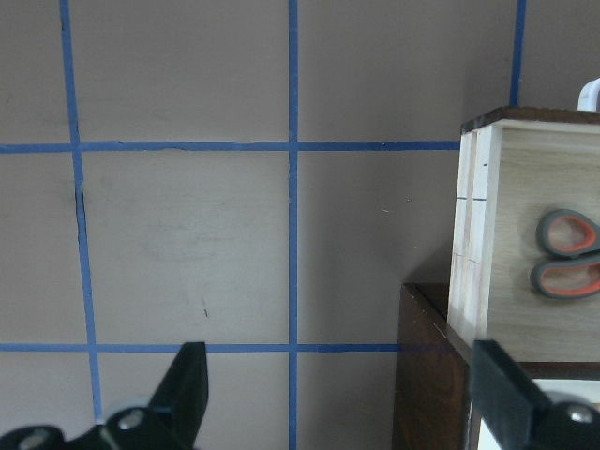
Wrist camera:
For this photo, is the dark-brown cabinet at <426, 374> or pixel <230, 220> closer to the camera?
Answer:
The dark-brown cabinet at <426, 374>
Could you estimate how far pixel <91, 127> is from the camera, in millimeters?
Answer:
Roughly 480mm
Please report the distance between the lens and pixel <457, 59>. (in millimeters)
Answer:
Roughly 466mm
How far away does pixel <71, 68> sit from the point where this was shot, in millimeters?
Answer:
Roughly 468mm
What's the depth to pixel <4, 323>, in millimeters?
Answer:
Roughly 524mm
